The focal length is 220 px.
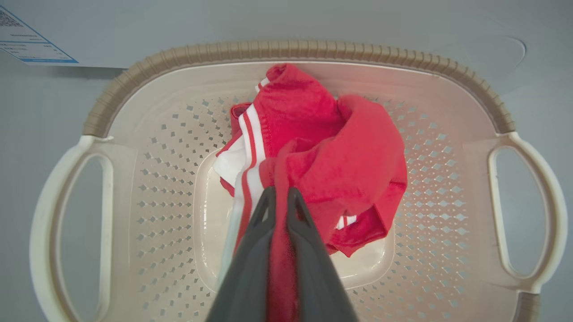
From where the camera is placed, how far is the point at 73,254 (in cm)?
24.2

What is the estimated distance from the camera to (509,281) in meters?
0.135

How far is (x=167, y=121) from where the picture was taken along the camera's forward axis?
0.180 m

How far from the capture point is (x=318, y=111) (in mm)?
152

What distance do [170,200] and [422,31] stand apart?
27.9 cm

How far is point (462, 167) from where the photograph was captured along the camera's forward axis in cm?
16.7

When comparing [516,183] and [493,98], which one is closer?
[493,98]

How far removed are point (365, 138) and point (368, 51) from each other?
70mm

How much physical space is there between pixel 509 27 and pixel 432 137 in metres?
0.121

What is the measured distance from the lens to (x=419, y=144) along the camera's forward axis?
197 mm

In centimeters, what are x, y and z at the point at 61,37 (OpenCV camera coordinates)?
(-20.5, -11.2, 18.6)

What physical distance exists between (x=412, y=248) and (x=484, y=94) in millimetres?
147

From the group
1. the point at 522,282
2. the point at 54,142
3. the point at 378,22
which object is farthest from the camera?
the point at 54,142

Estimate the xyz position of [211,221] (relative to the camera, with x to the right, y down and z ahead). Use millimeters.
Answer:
(-84, 71, 248)

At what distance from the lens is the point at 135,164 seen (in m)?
0.170

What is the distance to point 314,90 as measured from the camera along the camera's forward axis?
5.88 inches

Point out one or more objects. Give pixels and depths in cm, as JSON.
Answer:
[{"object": "basket", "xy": [286, 46], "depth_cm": 14.4}]

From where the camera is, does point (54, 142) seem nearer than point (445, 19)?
No
